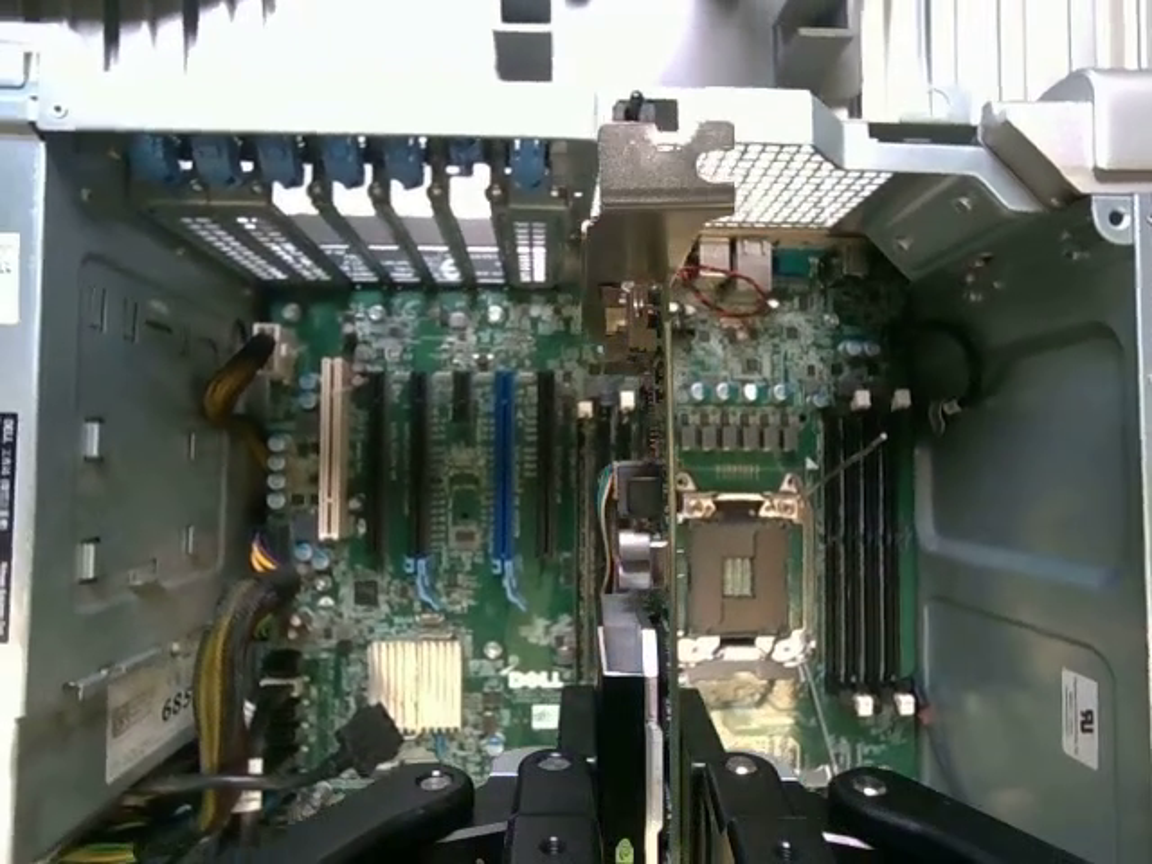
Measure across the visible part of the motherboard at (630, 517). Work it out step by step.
True size: about 31.3 cm
Edges: (271, 528), (910, 510)
Size in pixels = sqrt((910 - 271)^2 + (528 - 510)^2) = 639 px
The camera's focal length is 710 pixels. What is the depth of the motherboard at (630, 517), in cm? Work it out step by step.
Depth = focal length * true size / size in pixels = 710 * 31.3 / 639 = 34.8 cm
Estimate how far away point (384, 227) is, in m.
0.27
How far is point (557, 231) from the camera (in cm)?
27.0
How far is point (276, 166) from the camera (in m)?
0.23
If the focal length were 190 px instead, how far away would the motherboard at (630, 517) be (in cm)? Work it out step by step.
Depth = focal length * true size / size in pixels = 190 * 31.3 / 639 = 9.3 cm
